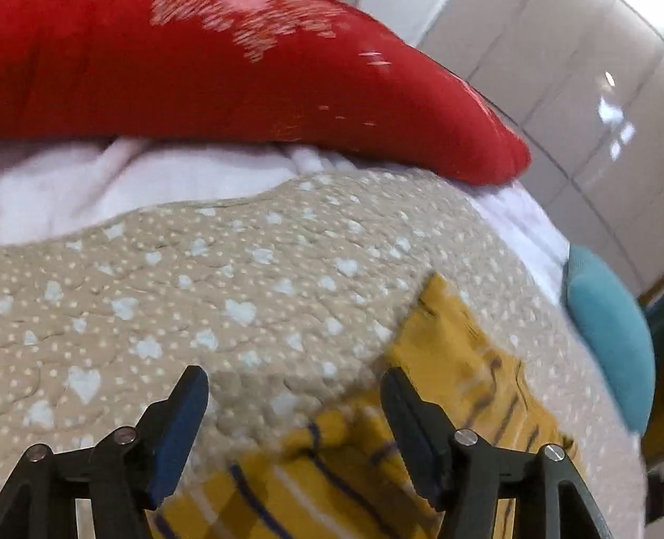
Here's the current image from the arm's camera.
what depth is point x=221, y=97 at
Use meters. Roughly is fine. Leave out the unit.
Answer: 0.23
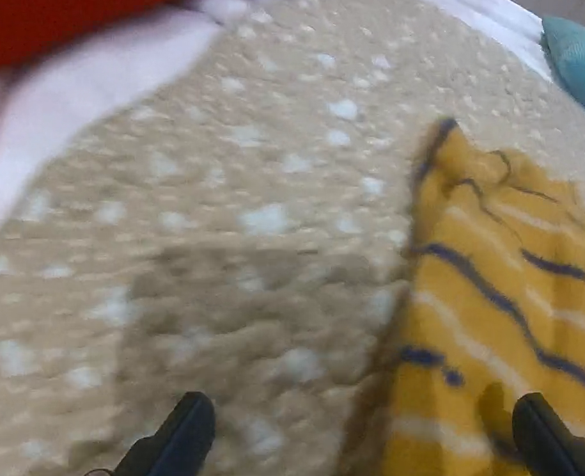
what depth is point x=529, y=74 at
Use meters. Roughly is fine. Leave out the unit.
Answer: 0.38
